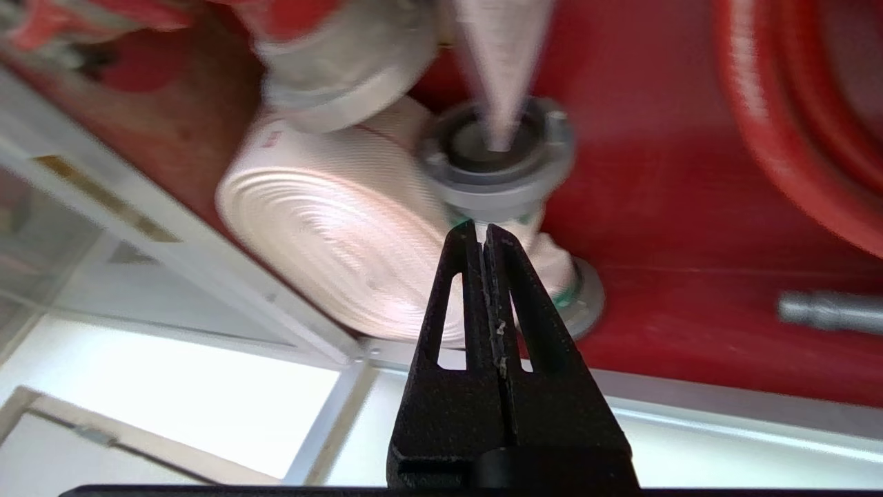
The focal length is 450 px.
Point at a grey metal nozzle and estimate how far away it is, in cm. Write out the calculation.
Pixel: (827, 311)
Endpoints: (828, 329), (832, 291)
Apparent size = √((832 - 828)² + (329 - 291)²) = 38 px
Real size ≈ 3.1 cm
Depth = focal length × real size / apparent size = 450 × 3.1 / 38 = 36.7 cm
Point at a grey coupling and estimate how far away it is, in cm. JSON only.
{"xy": [496, 166], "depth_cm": 30.3}
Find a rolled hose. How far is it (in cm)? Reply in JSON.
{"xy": [331, 235], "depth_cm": 34.3}
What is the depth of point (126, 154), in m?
0.302
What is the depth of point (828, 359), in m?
0.389
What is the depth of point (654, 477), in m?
0.352
